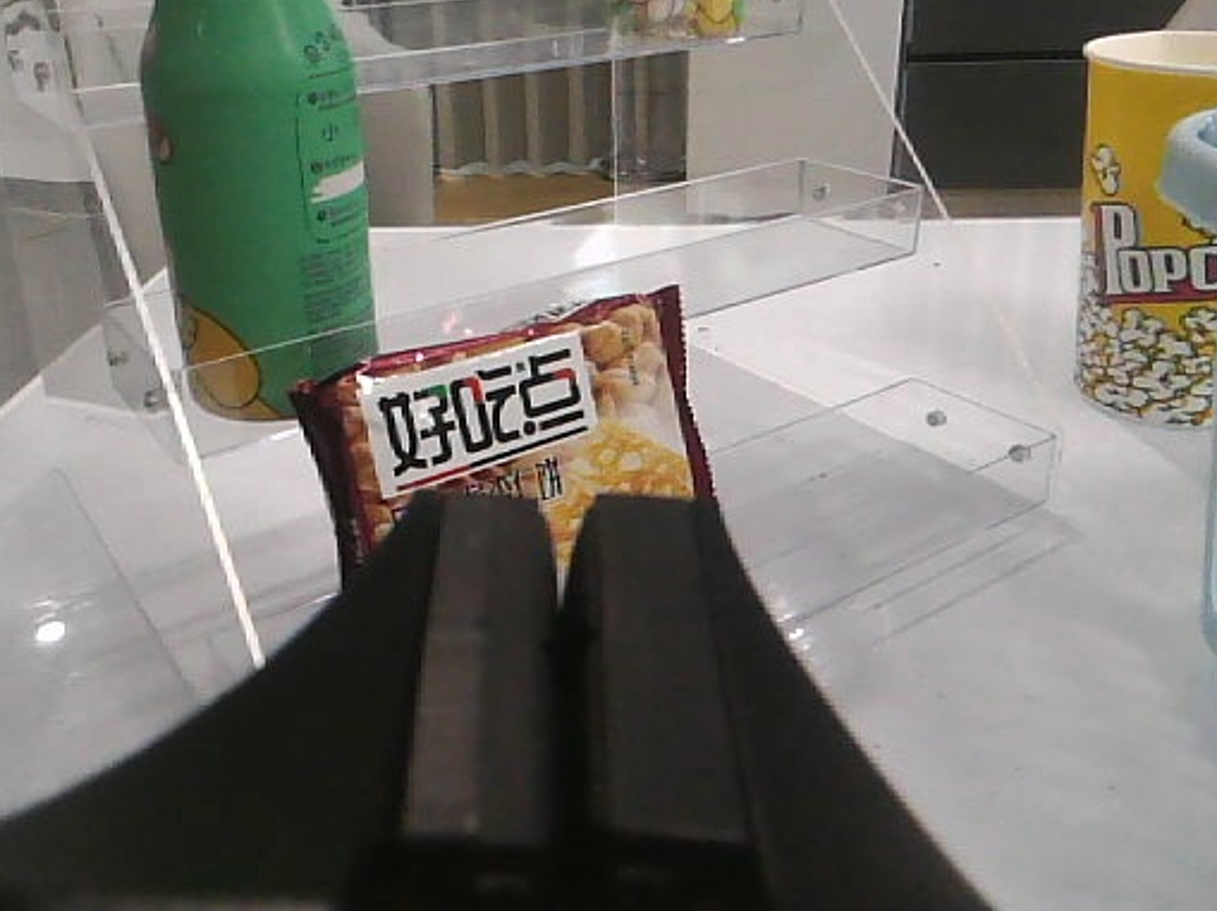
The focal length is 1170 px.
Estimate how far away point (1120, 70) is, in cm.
53.9
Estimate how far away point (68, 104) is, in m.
0.402
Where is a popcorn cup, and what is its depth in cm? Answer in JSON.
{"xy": [1151, 268], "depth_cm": 55.6}
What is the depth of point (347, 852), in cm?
6.3
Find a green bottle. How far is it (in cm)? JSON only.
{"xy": [247, 84], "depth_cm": 34.6}
